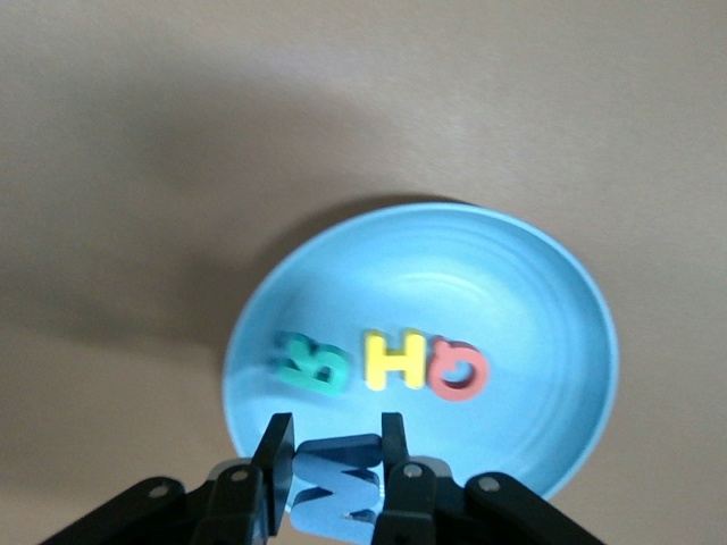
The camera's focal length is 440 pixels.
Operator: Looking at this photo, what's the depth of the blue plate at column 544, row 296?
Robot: 22.6 centimeters
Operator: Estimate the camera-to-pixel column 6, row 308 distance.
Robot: 21.9 centimeters
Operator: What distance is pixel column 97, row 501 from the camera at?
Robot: 25.6 centimeters
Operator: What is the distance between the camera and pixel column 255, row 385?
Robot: 22.5 centimeters
